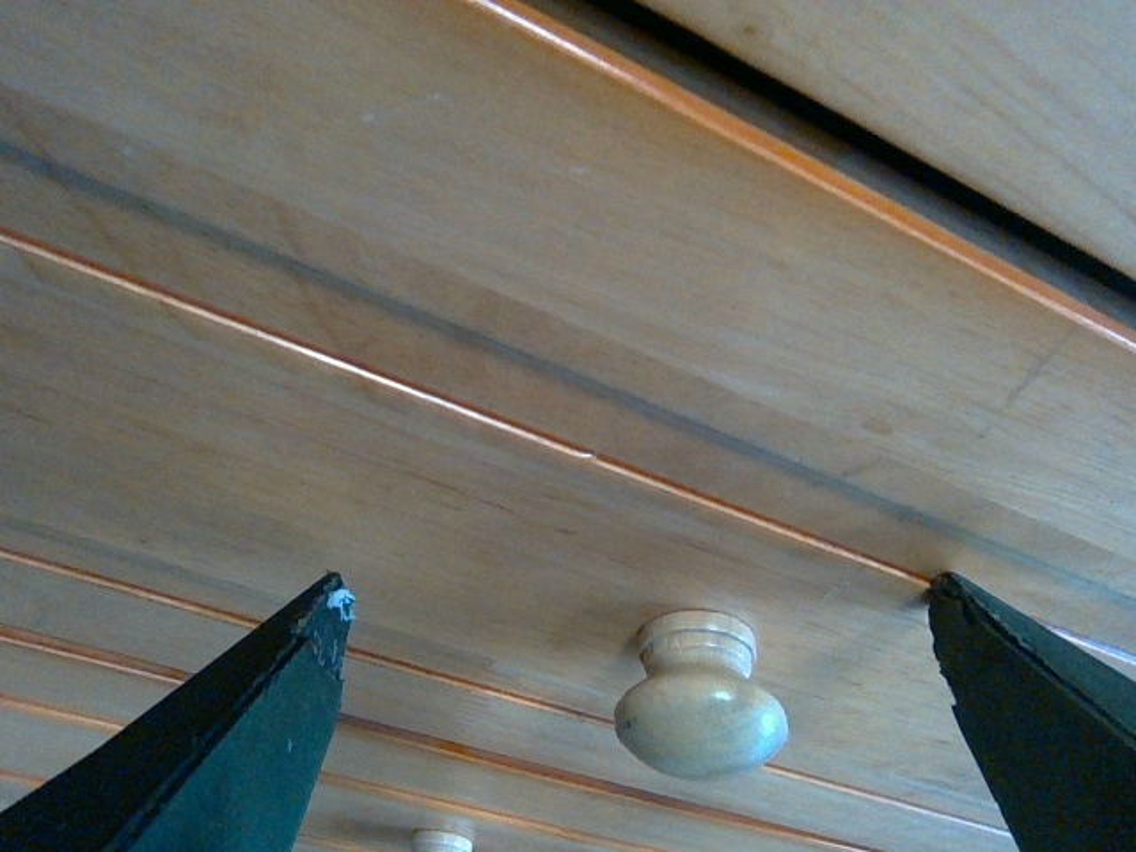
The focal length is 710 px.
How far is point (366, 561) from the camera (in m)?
0.108
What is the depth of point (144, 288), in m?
0.075
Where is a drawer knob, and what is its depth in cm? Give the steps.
Pixel: (702, 716)
Endpoints: (657, 616), (721, 774)
Apparent span = sqrt((721 - 657)^2 + (774 - 616)^2) = 170 px
Real span: about 2.4 cm
Distance = focal length * real span / apparent span = 710 * 2.4 / 170 = 10.0 cm
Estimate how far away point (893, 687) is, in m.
0.121
